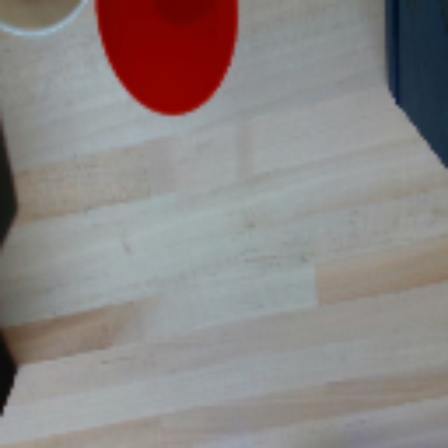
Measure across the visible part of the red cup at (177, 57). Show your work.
Real size ≈ 6.3 cm
Edge pixels: (110, 57), (229, 57)
Size in the image = 229 - 110 = 119 px
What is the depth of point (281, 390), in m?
0.42
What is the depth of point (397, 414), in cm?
43.7
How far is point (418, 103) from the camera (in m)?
0.25
